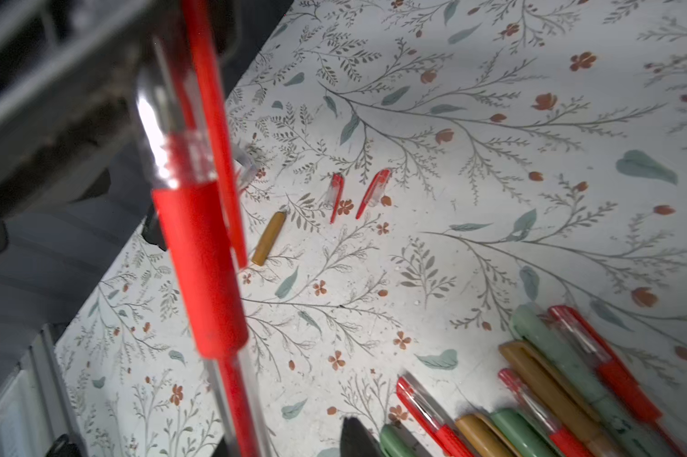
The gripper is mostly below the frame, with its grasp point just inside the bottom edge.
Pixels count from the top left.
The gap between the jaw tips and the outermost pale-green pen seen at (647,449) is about 0.187 meters.
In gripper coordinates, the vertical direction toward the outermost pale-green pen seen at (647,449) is down.
